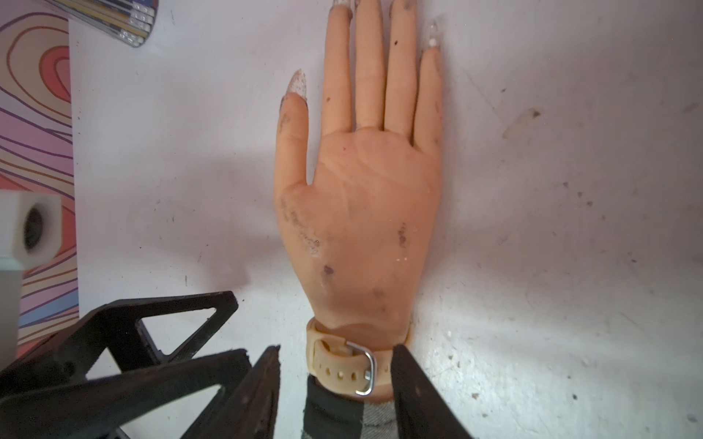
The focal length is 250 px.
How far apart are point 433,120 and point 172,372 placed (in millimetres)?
162

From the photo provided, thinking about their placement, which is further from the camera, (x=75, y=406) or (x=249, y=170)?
(x=249, y=170)

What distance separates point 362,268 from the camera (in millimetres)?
125

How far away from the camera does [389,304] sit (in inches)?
4.89

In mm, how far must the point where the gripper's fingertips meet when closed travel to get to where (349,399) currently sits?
47

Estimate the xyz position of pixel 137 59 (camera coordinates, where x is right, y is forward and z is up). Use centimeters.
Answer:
(-24.8, 29.8, 18.0)

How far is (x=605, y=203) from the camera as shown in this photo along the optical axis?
0.350 ft

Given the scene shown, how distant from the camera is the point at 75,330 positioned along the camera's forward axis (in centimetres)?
14.1

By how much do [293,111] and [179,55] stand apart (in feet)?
0.704

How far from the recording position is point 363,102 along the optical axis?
5.37 inches

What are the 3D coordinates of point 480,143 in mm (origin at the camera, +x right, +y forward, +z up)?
(72, 128, 37)

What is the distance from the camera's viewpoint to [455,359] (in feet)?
0.454

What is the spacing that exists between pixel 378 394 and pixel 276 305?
0.106 m

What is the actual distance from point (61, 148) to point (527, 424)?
2.200ft

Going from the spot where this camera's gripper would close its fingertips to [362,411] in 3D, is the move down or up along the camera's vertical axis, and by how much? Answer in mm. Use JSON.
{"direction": "down", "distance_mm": 41}

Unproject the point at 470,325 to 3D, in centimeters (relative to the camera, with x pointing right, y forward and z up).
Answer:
(7.0, 13.4, -5.4)

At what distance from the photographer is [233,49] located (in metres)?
0.215

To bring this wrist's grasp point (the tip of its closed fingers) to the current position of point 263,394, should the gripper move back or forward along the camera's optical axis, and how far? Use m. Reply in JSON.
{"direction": "back", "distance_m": 0.018}

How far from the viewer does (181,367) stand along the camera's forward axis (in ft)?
0.351

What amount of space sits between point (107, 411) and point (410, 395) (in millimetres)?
108

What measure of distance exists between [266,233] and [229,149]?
3.17 inches

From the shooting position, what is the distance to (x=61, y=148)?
0.414 m

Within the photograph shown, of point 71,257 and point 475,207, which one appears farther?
point 71,257

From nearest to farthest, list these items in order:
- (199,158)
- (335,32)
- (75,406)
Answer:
(75,406) → (335,32) → (199,158)

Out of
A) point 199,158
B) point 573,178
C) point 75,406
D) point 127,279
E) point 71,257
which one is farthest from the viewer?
point 71,257

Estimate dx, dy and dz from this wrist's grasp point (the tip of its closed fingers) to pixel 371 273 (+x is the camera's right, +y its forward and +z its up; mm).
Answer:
(14, 29, 25)

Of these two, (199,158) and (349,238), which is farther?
(199,158)
